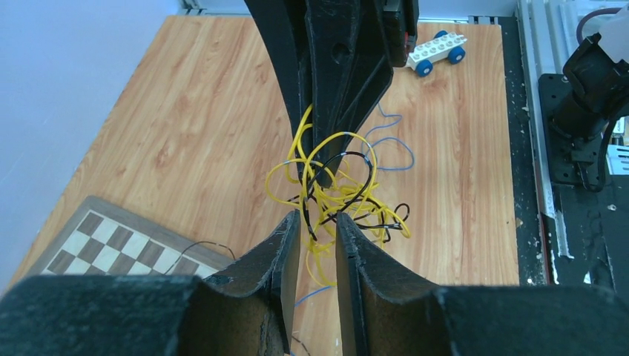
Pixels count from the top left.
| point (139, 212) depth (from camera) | 49.8 cm |
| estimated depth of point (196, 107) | 58.6 cm |
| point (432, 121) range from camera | 51.5 cm |
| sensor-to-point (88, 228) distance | 46.8 cm |
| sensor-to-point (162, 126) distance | 57.3 cm |
